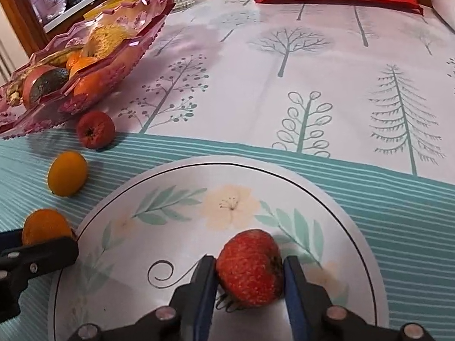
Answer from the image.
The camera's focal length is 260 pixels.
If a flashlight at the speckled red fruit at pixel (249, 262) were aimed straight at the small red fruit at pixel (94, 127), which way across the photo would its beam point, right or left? left
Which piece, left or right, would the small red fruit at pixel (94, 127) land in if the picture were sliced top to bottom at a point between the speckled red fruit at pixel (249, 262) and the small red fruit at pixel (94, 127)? left
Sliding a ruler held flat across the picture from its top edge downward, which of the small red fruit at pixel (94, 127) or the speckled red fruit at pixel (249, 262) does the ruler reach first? the small red fruit
